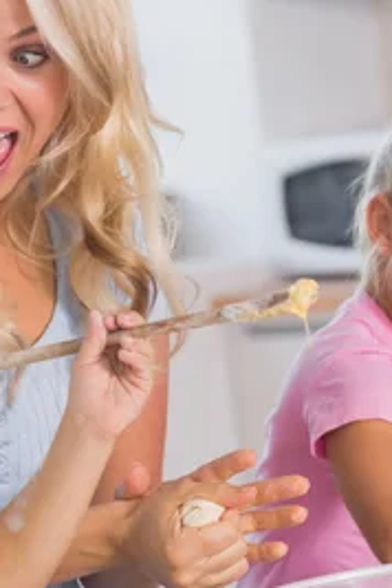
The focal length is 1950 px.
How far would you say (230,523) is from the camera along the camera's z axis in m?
1.53

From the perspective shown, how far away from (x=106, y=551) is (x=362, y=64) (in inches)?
109

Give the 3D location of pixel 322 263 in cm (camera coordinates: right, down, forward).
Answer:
(26, -6, 397)

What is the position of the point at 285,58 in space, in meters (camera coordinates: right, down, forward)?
(0.19, -0.49, 4.10)

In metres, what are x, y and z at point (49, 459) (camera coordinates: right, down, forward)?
(-0.12, 0.14, 1.61)

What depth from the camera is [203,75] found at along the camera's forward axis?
13.6 ft

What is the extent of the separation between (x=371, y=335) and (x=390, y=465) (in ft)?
0.57

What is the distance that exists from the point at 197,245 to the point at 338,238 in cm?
45

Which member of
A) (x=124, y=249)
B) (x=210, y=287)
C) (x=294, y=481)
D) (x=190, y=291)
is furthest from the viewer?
(x=210, y=287)

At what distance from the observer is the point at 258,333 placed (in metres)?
3.89

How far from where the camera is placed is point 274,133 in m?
4.07

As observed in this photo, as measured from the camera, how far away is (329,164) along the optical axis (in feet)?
12.8

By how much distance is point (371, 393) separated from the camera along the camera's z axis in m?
1.82

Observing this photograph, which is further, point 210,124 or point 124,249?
point 210,124

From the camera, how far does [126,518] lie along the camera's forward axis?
5.42 ft

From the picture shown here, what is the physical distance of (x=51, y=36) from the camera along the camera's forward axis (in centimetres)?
171

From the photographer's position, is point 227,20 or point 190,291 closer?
point 190,291

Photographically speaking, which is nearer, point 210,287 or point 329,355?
point 329,355

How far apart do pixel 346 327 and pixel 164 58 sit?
7.69 ft

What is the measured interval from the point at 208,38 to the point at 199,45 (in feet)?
0.08

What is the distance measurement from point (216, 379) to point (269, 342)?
139 millimetres

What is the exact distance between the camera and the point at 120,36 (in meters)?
1.77

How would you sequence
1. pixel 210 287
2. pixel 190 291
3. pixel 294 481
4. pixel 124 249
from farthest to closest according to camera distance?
pixel 210 287 > pixel 190 291 > pixel 124 249 > pixel 294 481
